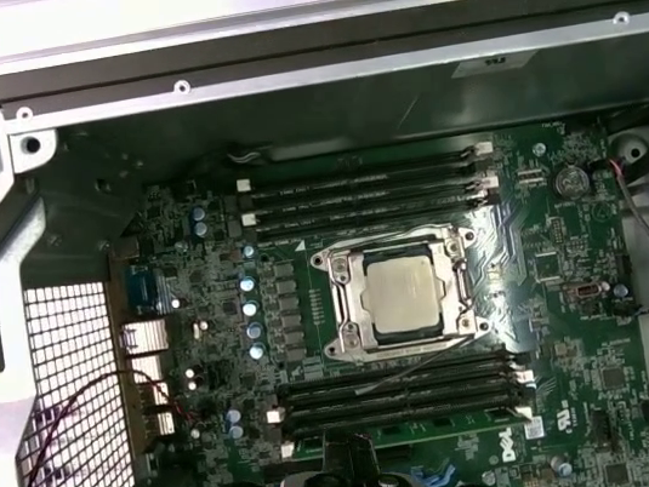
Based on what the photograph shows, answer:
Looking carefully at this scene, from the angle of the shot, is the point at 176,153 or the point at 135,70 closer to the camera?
the point at 135,70

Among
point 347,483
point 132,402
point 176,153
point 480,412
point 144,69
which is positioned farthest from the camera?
point 480,412

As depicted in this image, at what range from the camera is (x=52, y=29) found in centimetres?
14.7

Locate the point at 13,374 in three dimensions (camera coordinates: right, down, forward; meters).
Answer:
(-0.106, 0.045, 0.159)

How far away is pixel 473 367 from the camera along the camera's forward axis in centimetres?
29.1

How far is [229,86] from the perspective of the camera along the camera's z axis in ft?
0.485

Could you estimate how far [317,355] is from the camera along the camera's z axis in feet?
0.958

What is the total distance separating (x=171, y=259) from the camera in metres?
0.294

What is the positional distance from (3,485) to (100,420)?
7.9cm

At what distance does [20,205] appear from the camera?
0.511 ft

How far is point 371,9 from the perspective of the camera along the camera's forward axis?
0.148 m

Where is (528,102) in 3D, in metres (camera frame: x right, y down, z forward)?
(0.108, -0.075, 0.258)

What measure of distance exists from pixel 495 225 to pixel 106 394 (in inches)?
9.44

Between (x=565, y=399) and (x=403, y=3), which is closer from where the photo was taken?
(x=403, y=3)

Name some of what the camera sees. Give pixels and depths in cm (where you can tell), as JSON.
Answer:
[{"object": "cpu cover", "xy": [343, 307], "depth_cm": 29.0}, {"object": "thin wire lever", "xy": [436, 354]}]

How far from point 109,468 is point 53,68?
180mm

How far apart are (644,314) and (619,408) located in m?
0.061

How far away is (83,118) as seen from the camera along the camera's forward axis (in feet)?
0.483
